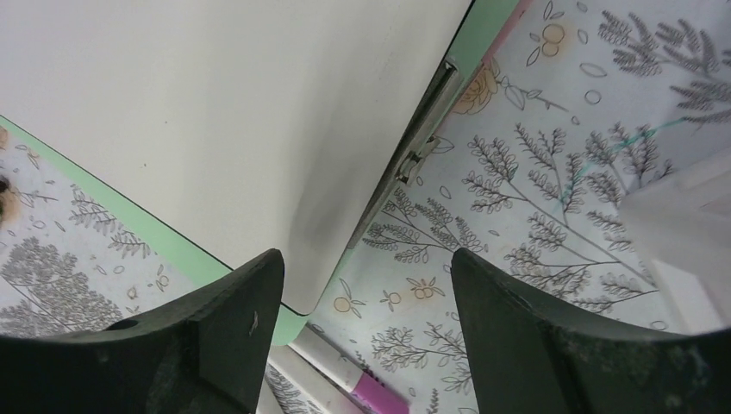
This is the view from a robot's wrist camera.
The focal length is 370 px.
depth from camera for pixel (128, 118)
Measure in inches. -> Somewhere near 7.1 inches.
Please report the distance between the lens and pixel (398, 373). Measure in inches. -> Close to 7.5 inches.
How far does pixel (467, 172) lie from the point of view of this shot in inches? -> Pixel (467, 172) sits about 6.8 inches away.
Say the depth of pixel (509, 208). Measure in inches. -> About 6.7 inches.
